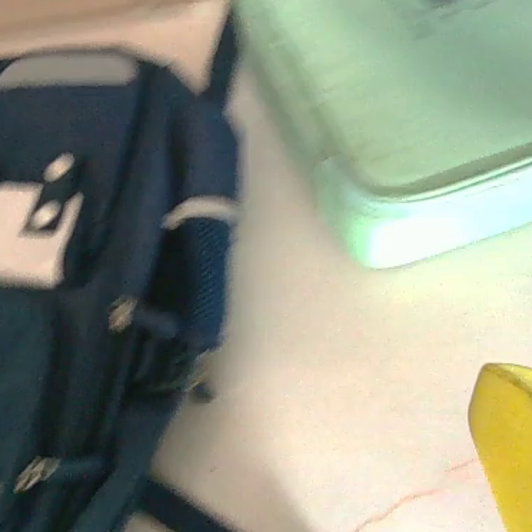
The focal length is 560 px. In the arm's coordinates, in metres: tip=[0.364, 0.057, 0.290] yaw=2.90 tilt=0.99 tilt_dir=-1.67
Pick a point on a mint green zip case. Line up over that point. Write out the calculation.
Mint green zip case: at (445, 49)
Going straight down, the gripper lands at: (292, 473)
Error right in the picture ≈ 0.116 m
Error up in the picture ≈ 0.224 m
Picture right, in the arm's axes = (cos(yaw), sin(yaw)) = (cos(2.90), sin(2.90)) = (-0.971, 0.239)
Picture up, in the arm's axes = (-sin(yaw), cos(yaw)) = (-0.239, -0.971)
Move = error right * picture right + error up * picture up = 0.116 * (-0.971, 0.239) + 0.224 * (-0.239, -0.971) = (-0.166, -0.190) m
Target = tip + move = (0.364, 0.057) + (-0.166, -0.190) = (0.198, -0.133) m
Distance to move = sqrt((-0.166)^2 + (-0.190)^2) = 0.252 m
Lined up to begin with (within 0.02 m)? 0.252 >= 0.02, so no
